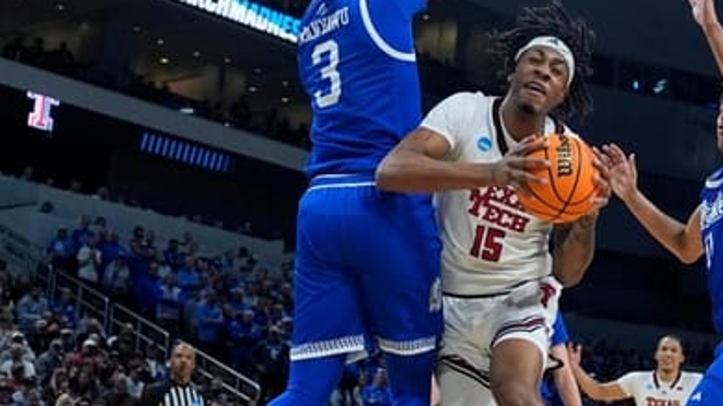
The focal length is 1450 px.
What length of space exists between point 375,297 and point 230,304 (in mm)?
21118

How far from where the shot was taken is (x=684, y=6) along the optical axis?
4361 cm

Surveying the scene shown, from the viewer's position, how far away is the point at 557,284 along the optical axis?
6.94 m

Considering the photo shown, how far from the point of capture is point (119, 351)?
21.2 metres

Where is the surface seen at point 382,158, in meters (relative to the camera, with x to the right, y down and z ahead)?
(0.09, -0.19, 6.07)

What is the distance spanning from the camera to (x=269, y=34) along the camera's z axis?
3491 centimetres

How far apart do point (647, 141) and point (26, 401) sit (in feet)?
93.6

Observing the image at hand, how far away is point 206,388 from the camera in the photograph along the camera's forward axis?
22603 millimetres

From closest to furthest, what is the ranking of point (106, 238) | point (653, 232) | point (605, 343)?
point (653, 232)
point (106, 238)
point (605, 343)

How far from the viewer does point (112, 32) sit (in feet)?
118

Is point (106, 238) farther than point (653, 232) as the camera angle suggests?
Yes

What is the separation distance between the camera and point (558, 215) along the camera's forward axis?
586cm

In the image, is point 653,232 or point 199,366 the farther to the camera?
point 199,366

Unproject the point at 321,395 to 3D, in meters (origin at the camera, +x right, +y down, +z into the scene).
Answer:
(-0.16, 0.78, 5.91)

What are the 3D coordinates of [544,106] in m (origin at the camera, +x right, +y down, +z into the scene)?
(0.79, -0.42, 6.23)

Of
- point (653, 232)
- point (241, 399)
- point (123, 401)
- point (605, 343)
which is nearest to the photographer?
point (653, 232)

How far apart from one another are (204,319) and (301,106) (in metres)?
18.2

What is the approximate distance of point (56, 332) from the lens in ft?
68.0

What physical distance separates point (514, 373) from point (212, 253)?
26.8 metres

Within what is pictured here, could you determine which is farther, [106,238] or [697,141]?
[697,141]

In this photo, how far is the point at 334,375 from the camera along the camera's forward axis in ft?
19.5

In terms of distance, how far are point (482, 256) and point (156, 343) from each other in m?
18.9

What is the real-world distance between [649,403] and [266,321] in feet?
49.9
